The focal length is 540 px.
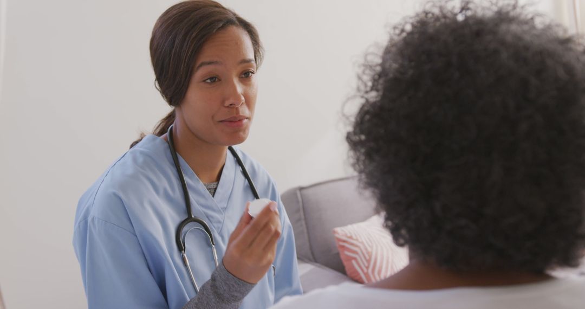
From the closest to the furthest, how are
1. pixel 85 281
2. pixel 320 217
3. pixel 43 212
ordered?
pixel 85 281 < pixel 43 212 < pixel 320 217

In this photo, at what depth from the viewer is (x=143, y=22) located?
2.05 metres

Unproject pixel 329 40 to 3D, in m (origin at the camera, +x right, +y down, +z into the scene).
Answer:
(0.18, -0.55, 2.62)

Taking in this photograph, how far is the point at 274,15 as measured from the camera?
2412 mm

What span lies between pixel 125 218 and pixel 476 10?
768mm

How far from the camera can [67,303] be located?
1.99m

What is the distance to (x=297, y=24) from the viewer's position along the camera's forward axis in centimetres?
249

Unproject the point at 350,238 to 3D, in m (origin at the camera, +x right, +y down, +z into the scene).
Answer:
(0.23, 0.33, 2.12)

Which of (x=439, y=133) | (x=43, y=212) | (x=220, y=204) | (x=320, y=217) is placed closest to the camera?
(x=439, y=133)

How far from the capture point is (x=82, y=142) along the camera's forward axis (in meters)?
1.96

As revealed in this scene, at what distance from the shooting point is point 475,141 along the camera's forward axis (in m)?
0.61

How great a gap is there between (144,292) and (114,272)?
0.07m

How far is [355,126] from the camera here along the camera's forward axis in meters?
0.73

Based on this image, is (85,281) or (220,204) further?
(220,204)

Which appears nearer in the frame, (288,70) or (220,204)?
(220,204)

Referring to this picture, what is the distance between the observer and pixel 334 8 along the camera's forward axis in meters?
2.61

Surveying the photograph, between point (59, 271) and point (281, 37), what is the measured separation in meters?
1.33

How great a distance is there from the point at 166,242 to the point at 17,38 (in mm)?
1106

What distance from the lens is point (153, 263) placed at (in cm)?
112

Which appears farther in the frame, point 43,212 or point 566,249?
point 43,212

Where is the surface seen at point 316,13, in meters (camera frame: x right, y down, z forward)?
(0.11, -0.66, 2.55)

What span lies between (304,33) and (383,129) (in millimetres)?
1924

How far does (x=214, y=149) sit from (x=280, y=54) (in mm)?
1235
